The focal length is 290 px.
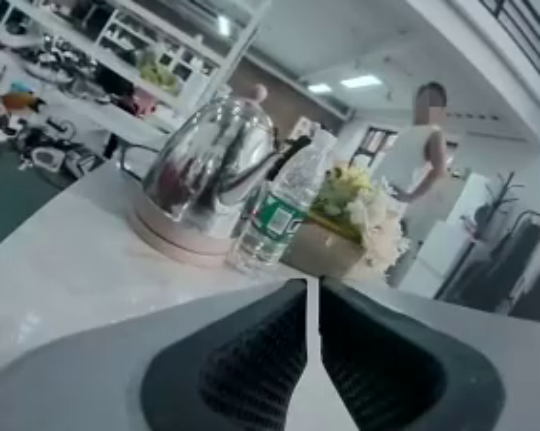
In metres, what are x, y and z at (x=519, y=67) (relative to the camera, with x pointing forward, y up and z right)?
(1.878, 1.266, 2.357)

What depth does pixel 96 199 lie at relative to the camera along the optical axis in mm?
363

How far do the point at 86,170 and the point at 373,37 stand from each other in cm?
336.2

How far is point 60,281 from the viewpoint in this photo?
228 mm

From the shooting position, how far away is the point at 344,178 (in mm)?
598

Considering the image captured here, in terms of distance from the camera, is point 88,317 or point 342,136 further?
point 342,136

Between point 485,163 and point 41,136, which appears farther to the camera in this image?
point 485,163

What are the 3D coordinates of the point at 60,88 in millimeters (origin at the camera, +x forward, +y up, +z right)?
(1737, 813, -1542)

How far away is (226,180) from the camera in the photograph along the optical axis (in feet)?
1.126

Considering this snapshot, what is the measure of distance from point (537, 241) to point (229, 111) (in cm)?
308.0

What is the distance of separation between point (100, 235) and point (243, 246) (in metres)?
0.186

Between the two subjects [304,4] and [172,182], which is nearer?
[172,182]

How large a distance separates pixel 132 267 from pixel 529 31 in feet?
13.111

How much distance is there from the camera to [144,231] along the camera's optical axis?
0.354 meters

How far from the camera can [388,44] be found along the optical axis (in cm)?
276.2

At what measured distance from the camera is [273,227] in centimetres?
40.0

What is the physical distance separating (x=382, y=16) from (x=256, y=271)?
3.193 m

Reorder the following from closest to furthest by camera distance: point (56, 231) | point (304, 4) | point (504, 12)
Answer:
1. point (56, 231)
2. point (504, 12)
3. point (304, 4)

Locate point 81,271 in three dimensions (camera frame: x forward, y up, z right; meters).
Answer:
(0.253, -0.058, -0.171)

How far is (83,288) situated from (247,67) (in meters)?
5.451

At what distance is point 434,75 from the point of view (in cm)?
304.6

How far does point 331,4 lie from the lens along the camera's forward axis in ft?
9.070

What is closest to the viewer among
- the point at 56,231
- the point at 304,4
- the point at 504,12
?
the point at 56,231
